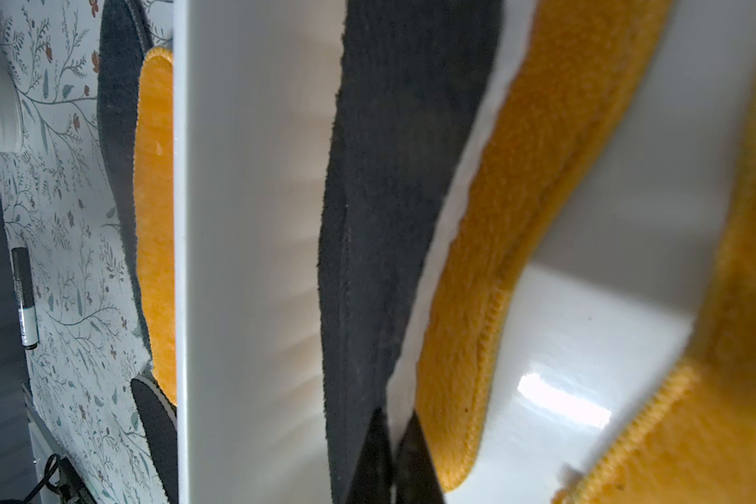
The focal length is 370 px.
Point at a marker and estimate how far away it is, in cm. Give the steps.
Location: (20, 255)
Edge pixels: (18, 247), (31, 349)
Size in pixels = √((31 − 18)² + (349 − 247)²) = 103 px
Physical size ≈ 14.4 cm
Distance = focal length × physical size ÷ size in pixels = 370 × 14.4 ÷ 103 = 51.7 cm
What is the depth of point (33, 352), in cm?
56.5
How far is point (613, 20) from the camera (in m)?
0.088
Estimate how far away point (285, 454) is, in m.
0.171
